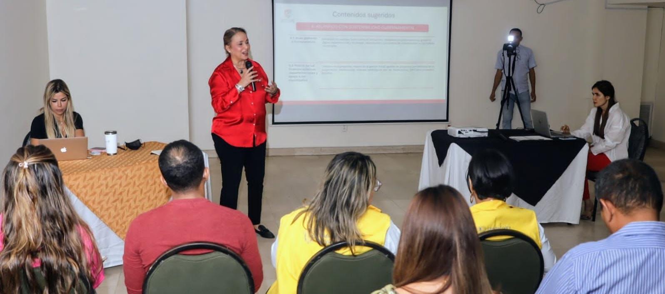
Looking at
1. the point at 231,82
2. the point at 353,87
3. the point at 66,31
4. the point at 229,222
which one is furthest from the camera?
the point at 353,87

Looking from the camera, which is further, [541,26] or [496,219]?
[541,26]

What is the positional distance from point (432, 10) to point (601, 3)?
2.26 meters

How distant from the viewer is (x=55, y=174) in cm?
186

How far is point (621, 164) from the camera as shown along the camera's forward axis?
1.76 meters

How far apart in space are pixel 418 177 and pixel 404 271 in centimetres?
499

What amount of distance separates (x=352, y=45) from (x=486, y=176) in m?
5.12

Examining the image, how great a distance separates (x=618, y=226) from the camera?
170cm

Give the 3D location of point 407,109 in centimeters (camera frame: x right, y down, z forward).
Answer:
(97, -48, 763)

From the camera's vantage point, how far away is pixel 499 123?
728cm

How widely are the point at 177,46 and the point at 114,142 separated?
2966 mm

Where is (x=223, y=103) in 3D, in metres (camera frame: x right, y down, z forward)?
(-0.70, -0.28, 3.81)

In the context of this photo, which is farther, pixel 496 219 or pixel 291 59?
pixel 291 59

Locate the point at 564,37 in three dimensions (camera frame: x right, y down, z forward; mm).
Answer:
(3052, -1444, 7812)

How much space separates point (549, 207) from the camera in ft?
14.5

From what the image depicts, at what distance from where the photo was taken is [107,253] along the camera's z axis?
349 cm

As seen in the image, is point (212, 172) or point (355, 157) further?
point (212, 172)

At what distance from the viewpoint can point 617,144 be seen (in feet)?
14.7

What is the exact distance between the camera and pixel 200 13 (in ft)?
22.5

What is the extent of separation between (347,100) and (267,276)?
13.9 ft

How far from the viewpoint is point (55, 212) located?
5.97ft

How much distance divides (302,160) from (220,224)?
5.18 m

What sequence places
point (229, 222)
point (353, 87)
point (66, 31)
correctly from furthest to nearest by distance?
point (353, 87)
point (66, 31)
point (229, 222)
